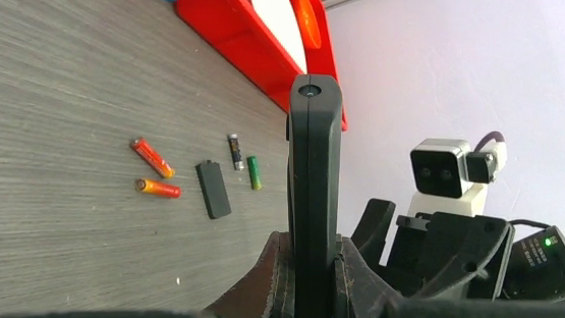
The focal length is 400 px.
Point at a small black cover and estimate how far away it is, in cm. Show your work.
Position in the image: (210, 172)
Edges: (206, 161), (221, 216)
Apparent size = sqrt((221 - 206)^2 + (216 - 161)^2) = 57 px
Real size: about 5.8 cm
Distance from the camera = focal length * real size / apparent size = 400 * 5.8 / 57 = 40.7 cm
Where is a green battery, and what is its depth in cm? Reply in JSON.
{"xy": [252, 162], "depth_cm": 50.3}
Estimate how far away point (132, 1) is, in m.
0.35
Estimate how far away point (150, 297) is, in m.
0.29
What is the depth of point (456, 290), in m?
0.24
